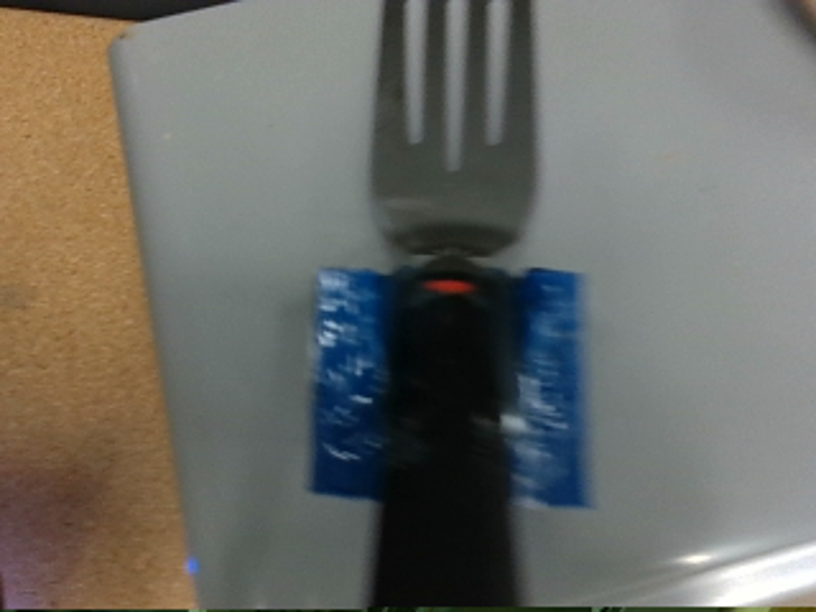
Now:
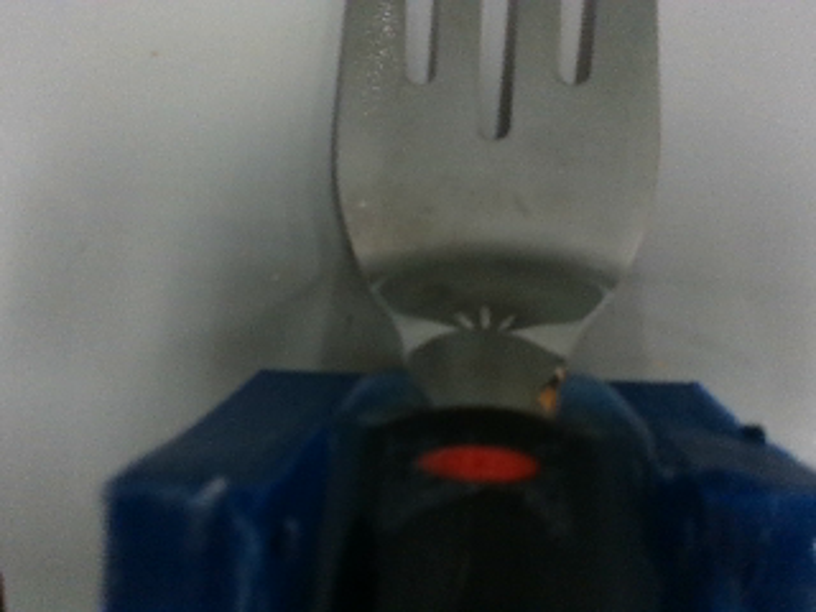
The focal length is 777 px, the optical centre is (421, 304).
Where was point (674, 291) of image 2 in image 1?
[553, 249]
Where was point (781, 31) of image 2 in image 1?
[611, 117]
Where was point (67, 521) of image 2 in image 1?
[232, 367]
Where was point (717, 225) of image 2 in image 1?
[576, 215]
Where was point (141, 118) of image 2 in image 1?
[267, 159]
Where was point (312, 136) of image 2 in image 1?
[361, 169]
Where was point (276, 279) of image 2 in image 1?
[343, 242]
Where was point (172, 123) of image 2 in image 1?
[284, 162]
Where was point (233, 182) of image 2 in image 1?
[319, 192]
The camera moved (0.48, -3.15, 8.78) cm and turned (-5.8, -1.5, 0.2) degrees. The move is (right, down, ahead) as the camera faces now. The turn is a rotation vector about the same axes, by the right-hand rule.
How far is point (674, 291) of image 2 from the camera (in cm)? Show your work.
Match in image 1: (553, 249)
Lens distortion: small
Without the rotation = (553, 249) rotated by (5.8, 1.5, -0.2) degrees = (575, 168)
Disparity in y = 168 − 291 = -123 px
Pixels from centre = 168 − 304 = -136 px
Depth = (focal length × move down − pixels from centre × move ahead) / disparity = (777 × (-3.15) − (-136) × 8.78) / (-123) = (-2447.55 − (-1194.08)) / (-123) = -1253.47 / (-123) = 10.2 cm
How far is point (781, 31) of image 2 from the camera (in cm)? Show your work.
Match in image 1: (611, 117)
Lens distortion: small
Without the rotation = (611, 117) rotated by (5.8, 1.5, -0.2) degrees = (638, 29)
Disparity in x = 638 − 781 = -143 px
Pixels from centre = 638 − 421 = 217 px
Depth = (focal length × move right − pixels from centre × move ahead) / disparity = (777 × 0.48 − 217 × 8.78) / (-143) = (372.96 − 1905.26) / (-143) = -1532.3 / (-143) = 10.7 cm
